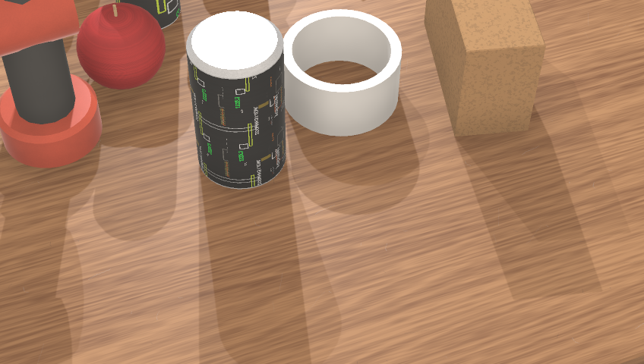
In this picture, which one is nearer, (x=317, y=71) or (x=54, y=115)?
(x=54, y=115)

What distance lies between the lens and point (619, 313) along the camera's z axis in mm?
782

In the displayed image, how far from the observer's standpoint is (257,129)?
80.1cm

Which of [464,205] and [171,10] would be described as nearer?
[464,205]

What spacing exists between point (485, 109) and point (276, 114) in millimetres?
166

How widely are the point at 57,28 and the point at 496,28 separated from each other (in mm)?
310

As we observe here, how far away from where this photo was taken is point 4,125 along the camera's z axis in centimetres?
84.4

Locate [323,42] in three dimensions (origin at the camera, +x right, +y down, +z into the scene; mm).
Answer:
(1, -112, 921)

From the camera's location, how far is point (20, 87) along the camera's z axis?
816 mm

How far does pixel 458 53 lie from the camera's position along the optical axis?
84.6cm

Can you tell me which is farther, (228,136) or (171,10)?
(171,10)

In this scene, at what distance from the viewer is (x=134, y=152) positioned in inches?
34.37

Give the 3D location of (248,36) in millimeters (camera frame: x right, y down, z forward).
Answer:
(-50, -99, 779)

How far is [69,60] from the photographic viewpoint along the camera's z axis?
93.7cm

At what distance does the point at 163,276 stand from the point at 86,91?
6.47 inches

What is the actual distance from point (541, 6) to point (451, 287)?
0.311 meters

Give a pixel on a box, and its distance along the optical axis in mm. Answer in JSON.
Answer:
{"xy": [486, 62], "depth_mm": 828}

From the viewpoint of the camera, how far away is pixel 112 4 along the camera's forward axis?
2.930ft
